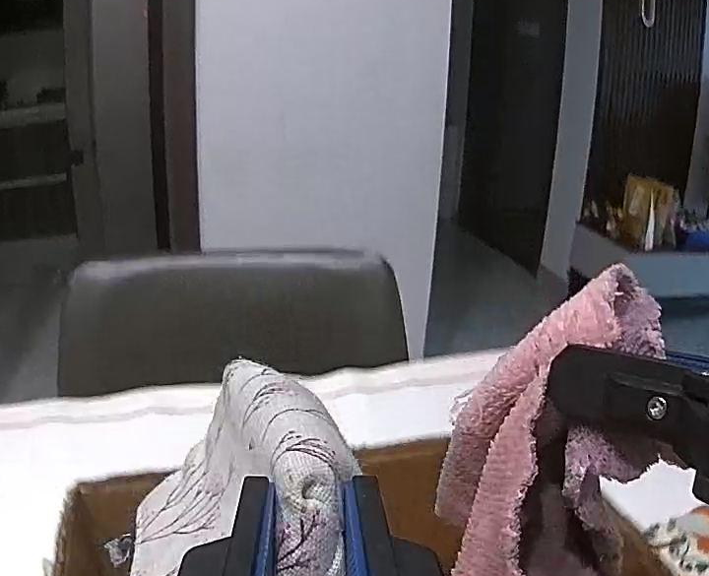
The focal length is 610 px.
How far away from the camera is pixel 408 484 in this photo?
0.927ft

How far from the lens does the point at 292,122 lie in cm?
130.3

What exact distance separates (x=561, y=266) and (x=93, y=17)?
7.275 ft

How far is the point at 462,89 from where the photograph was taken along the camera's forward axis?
345.2cm

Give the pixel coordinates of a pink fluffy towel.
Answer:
(523,509)

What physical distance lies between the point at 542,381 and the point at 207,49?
1.220m

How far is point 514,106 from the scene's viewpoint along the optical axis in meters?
3.014

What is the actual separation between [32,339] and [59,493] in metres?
1.844

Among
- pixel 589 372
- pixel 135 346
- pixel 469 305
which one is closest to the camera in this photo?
pixel 589 372

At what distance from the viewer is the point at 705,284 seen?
2.356 meters

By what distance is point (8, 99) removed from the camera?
2.895m

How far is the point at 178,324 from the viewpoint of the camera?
599 millimetres

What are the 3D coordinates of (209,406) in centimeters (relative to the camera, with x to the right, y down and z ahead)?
(-13.5, 11.0, 54.7)

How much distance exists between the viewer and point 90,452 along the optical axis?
471mm

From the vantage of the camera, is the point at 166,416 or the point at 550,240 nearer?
the point at 166,416

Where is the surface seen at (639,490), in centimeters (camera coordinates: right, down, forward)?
(25.0, 16.9, 46.1)

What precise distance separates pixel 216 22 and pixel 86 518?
1.163 metres

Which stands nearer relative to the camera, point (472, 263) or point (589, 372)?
point (589, 372)
